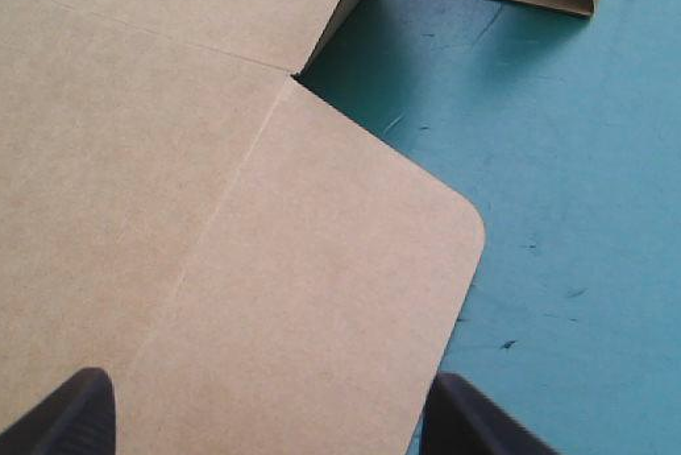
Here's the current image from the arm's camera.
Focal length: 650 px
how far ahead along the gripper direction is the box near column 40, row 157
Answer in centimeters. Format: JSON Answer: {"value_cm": 18.4}
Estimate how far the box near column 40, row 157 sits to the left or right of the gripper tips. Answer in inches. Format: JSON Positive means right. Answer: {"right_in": -4.0}
